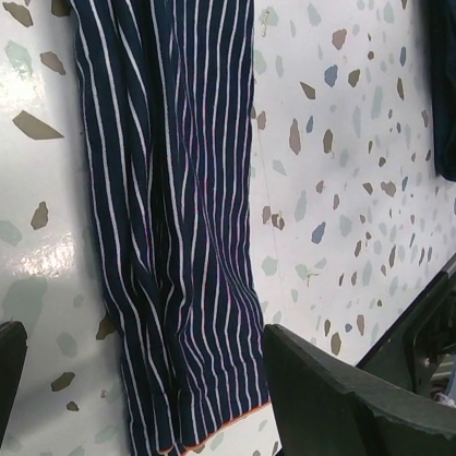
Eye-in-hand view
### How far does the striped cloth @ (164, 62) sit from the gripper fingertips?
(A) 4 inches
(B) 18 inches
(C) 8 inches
A

